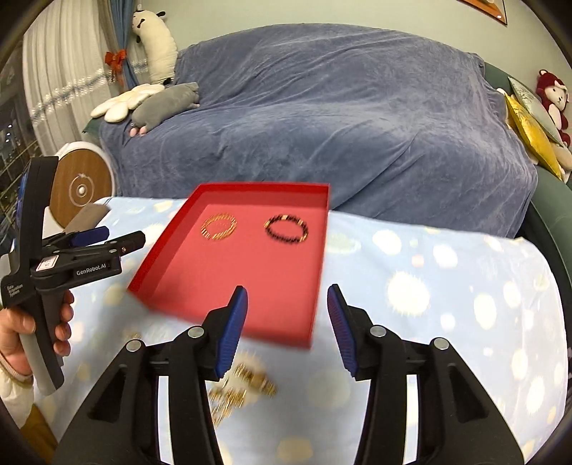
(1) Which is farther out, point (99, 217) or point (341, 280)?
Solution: point (99, 217)
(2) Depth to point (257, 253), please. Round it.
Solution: 0.32 m
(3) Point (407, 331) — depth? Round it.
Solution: 0.21 m
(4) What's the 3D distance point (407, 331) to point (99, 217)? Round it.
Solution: 0.69 m
